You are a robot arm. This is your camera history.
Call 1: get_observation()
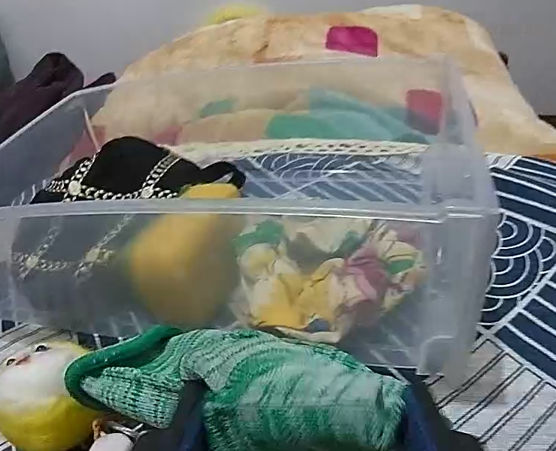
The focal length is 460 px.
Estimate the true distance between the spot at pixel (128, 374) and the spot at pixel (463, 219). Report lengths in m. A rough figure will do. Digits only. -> 0.10
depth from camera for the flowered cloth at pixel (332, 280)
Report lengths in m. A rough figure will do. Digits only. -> 0.14
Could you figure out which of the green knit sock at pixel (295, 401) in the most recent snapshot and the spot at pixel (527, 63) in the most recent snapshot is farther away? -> spot at pixel (527, 63) in the most recent snapshot
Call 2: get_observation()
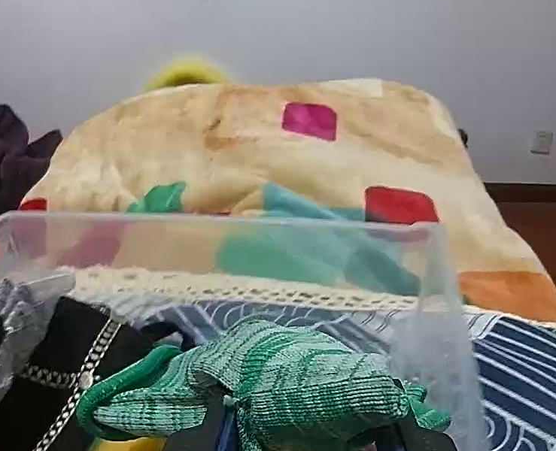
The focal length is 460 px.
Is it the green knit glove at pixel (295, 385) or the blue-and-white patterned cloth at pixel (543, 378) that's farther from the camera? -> blue-and-white patterned cloth
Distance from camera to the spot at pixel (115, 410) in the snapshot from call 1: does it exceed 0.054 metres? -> Yes.
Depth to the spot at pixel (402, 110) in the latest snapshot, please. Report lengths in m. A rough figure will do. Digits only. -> 0.75
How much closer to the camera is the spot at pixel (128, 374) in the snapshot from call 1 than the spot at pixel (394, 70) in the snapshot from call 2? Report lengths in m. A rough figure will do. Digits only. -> 1.33
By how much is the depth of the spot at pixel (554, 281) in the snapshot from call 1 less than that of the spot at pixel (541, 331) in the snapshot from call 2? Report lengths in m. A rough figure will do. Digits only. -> 0.06
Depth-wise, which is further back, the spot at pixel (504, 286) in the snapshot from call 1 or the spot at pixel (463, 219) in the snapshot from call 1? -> spot at pixel (504, 286) in the snapshot from call 1
